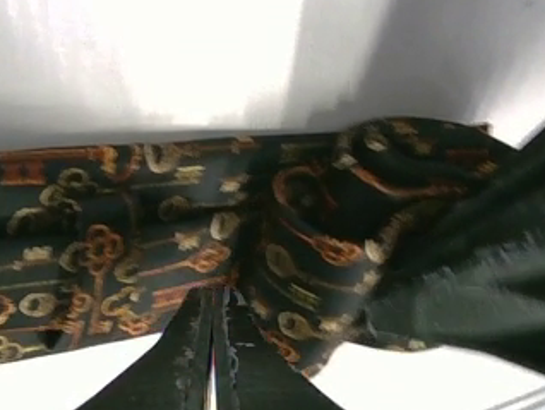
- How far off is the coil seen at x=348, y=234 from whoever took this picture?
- It's 0.154 meters away.
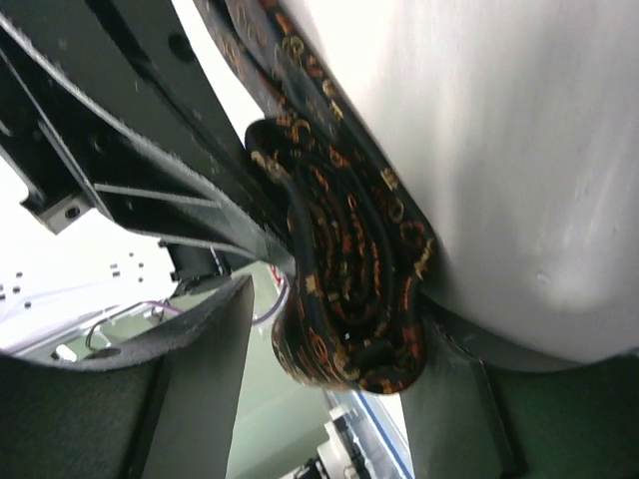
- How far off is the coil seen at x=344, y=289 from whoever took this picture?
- It's 0.119 meters away.
